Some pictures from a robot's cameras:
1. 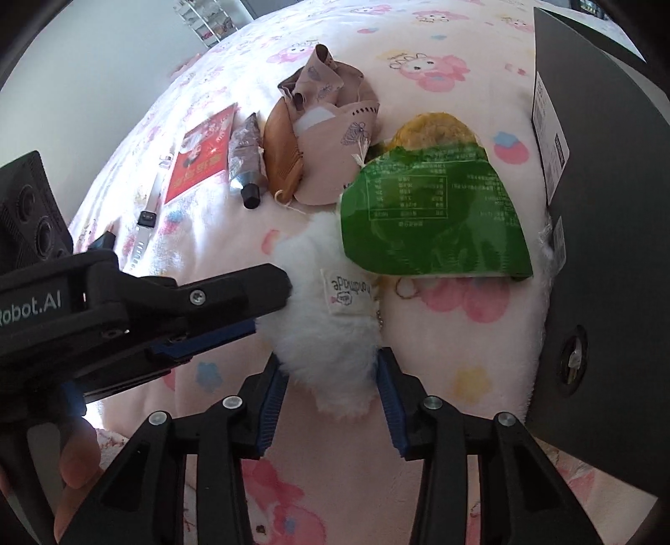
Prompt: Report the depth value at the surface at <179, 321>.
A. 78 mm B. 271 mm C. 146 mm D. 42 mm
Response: A

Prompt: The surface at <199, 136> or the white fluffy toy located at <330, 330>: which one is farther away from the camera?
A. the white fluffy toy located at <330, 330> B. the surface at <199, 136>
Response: B

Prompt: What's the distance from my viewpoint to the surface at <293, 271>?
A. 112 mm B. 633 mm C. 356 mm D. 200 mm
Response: A

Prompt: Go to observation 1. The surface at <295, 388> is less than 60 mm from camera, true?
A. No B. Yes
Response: A

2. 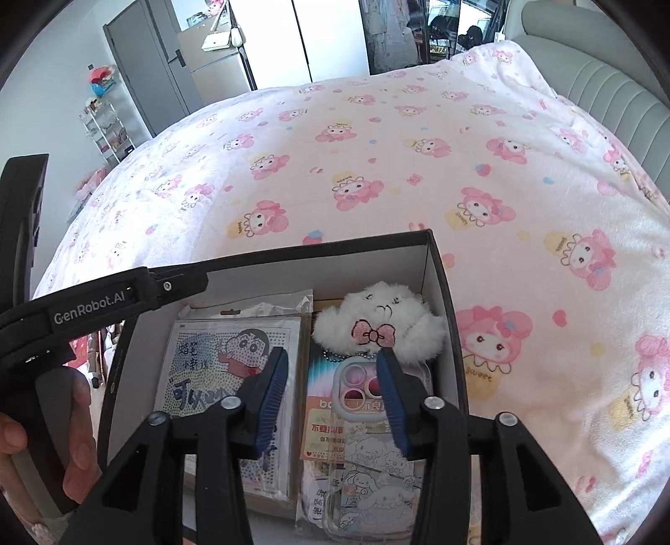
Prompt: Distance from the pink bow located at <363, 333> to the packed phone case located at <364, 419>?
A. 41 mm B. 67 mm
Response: B

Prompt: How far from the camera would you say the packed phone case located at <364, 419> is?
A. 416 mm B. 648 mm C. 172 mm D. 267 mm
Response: C

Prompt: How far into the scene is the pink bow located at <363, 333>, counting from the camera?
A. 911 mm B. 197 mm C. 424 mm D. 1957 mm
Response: B

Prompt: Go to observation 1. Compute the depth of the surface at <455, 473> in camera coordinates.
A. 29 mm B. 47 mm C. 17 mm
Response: B

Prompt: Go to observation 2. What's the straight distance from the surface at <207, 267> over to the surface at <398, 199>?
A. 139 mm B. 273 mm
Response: B

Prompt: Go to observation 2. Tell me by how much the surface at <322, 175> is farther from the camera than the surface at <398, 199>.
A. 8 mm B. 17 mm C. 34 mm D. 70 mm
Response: D

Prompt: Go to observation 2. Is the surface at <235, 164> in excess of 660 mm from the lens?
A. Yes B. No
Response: B

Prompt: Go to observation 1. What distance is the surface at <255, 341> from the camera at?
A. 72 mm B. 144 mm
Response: B

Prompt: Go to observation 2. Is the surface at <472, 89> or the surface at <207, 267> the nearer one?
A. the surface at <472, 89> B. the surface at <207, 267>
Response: B

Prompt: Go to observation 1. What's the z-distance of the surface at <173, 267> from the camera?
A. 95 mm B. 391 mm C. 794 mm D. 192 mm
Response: D

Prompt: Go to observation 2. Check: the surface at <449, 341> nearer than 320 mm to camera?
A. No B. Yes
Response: B

